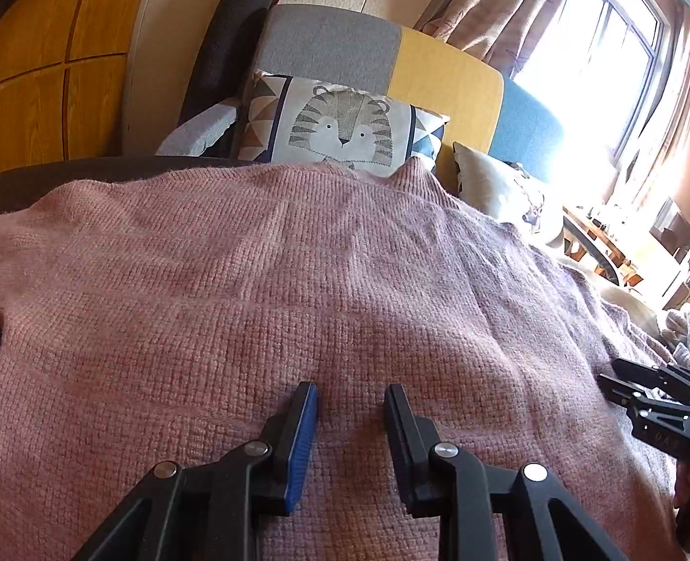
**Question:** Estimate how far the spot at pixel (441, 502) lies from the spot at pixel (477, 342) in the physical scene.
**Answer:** ~10.6 centimeters

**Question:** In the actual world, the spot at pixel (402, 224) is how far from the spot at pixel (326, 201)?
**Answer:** ~6.0 centimeters

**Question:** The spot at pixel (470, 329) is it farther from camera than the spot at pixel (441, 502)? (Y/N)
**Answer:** Y

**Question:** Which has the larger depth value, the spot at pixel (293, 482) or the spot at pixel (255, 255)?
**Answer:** The spot at pixel (255, 255)

